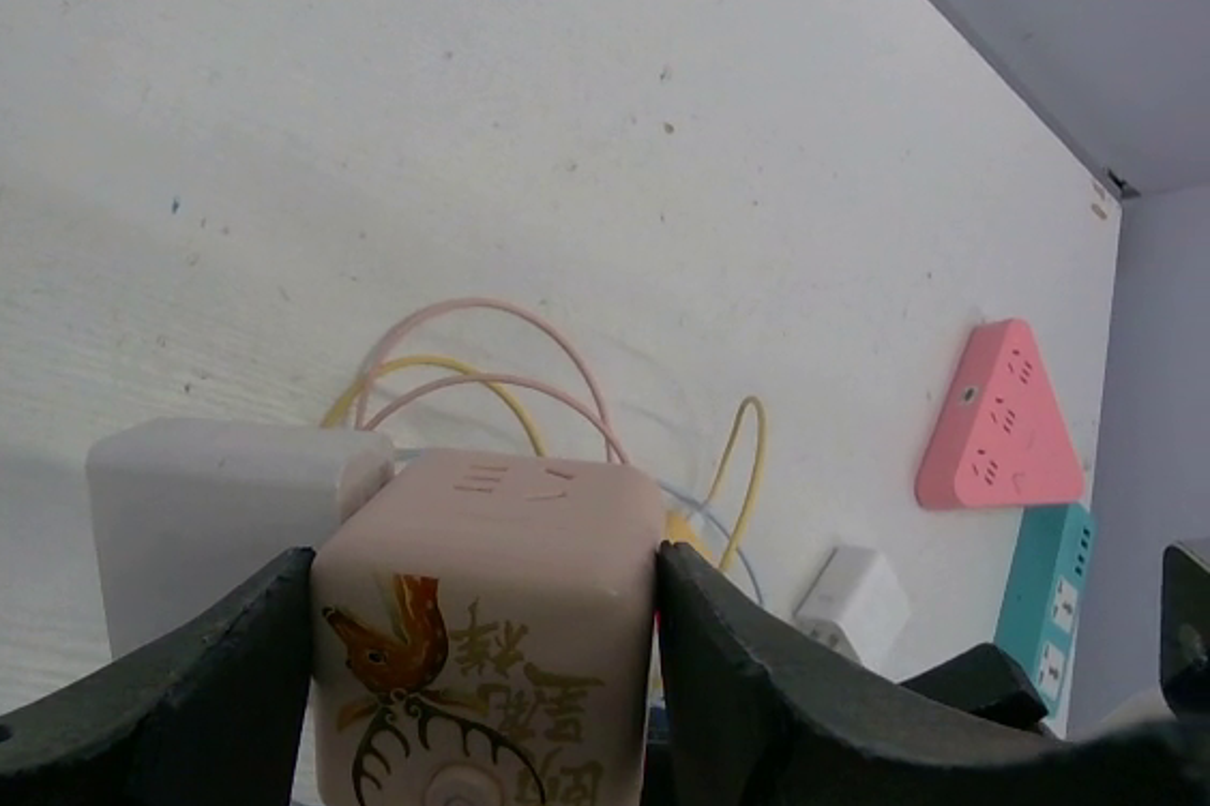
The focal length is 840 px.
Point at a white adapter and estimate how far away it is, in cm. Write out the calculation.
Location: (854, 612)
Opposite edges: (818, 578), (901, 628)
Apparent span = sqrt((901 - 818)^2 + (628 - 578)^2) = 97 px
Real span: about 5.6 cm
Depth = focal length * real span / apparent span = 840 * 5.6 / 97 = 48.5 cm
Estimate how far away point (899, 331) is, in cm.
54.3
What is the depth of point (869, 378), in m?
0.52
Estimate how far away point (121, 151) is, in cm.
28.0
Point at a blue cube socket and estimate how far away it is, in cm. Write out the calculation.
Location: (1050, 564)
Opposite edges: (1004, 597), (1076, 610)
Apparent span = sqrt((1076 - 1004)^2 + (610 - 597)^2) = 73 px
Real span: about 5.3 cm
Depth = focal length * real span / apparent span = 840 * 5.3 / 73 = 61.0 cm
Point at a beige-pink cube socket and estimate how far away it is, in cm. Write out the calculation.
Location: (483, 596)
Opposite edges: (316, 641), (645, 668)
Apparent span = sqrt((645 - 316)^2 + (668 - 641)^2) = 330 px
Real span: about 5.3 cm
Depth = focal length * real span / apparent span = 840 * 5.3 / 330 = 13.5 cm
